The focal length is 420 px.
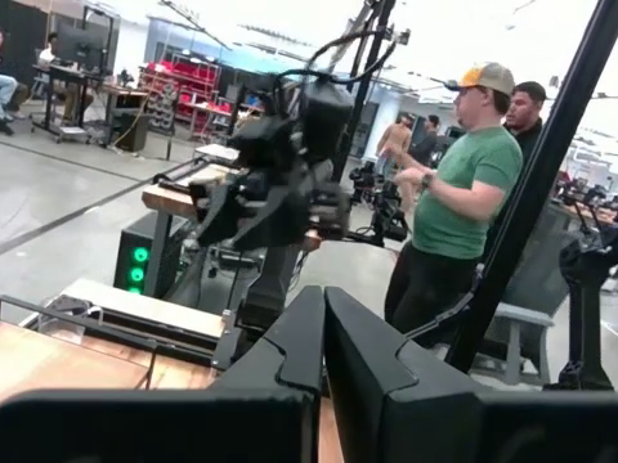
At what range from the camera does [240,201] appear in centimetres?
42.7

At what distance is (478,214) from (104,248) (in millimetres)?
2408

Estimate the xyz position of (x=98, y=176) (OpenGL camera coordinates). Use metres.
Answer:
(-2.203, 0.573, -4.258)

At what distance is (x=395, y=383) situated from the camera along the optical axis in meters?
0.060

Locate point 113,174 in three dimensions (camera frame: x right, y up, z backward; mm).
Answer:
(-2144, 630, -4482)

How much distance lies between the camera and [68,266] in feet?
8.051

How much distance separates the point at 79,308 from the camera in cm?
76.5

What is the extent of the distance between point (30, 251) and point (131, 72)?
3.286 m

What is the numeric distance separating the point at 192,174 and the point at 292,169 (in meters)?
1.949

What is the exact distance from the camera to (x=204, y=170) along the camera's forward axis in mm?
2393

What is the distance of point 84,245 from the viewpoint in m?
2.780

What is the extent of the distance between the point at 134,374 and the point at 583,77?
71.3cm

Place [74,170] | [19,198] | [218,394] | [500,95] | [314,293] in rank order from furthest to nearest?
1. [74,170]
2. [19,198]
3. [500,95]
4. [314,293]
5. [218,394]

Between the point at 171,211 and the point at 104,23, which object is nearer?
the point at 171,211

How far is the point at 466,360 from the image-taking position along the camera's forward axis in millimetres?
751

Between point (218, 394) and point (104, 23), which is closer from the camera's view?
point (218, 394)

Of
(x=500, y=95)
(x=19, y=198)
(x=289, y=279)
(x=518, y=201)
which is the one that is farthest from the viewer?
(x=19, y=198)

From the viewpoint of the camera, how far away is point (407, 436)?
0.053 meters

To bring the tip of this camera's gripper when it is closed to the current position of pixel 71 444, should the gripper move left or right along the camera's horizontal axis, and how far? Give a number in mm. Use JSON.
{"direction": "left", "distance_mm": 26}

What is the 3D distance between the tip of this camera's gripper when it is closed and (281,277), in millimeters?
633

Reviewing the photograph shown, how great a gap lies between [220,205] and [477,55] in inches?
182.24

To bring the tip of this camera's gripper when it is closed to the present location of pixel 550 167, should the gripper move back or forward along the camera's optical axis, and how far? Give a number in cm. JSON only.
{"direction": "forward", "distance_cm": 53.1}

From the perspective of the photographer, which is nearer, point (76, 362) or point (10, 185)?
point (76, 362)

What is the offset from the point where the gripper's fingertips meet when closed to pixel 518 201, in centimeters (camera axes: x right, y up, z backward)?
(32.2, 6.7, -55.6)

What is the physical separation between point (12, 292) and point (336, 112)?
2.308m

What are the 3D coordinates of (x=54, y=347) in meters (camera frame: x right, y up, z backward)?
(-0.296, -0.136, -0.469)

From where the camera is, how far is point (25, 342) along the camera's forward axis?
18.23 inches
